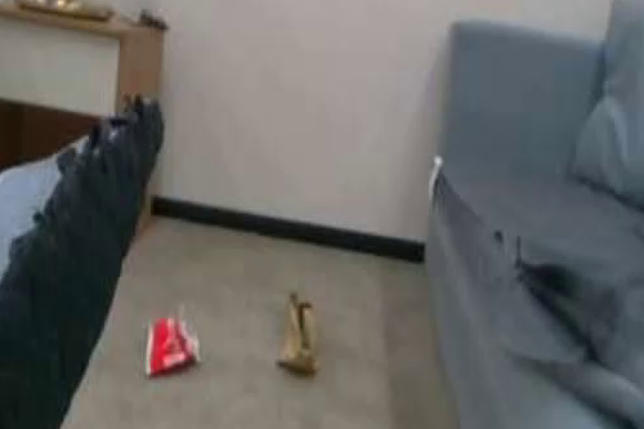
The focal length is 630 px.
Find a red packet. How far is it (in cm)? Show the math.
Location: (171, 349)
Opposite edges: (146, 346), (197, 346)
Apparent size = 197 - 146 = 51 px
Actual size: about 10.2 cm
Distance = focal length * actual size / apparent size = 630 * 10.2 / 51 = 126.0 cm
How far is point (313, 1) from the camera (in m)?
1.909
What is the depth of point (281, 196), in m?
1.942
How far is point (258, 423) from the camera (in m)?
1.097
